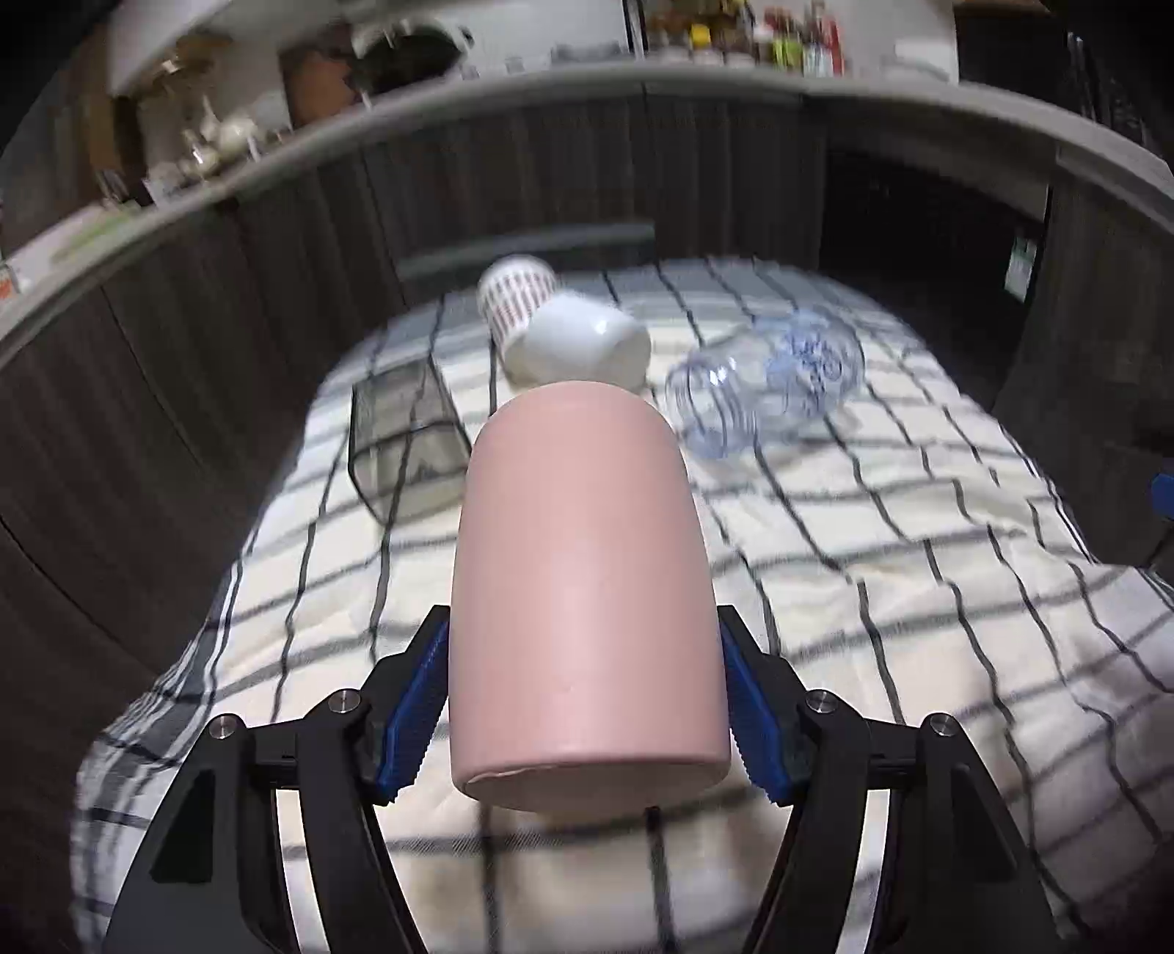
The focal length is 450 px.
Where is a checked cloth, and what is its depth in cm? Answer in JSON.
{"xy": [918, 624], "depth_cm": 16.2}
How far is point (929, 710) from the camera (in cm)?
13.4
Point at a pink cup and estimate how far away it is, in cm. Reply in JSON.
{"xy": [580, 588], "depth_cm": 8.8}
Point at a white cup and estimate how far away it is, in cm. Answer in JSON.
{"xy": [580, 342], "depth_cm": 26.5}
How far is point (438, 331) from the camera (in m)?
0.43
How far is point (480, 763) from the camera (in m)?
0.07
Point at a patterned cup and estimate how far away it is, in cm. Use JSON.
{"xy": [514, 294], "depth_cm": 31.9}
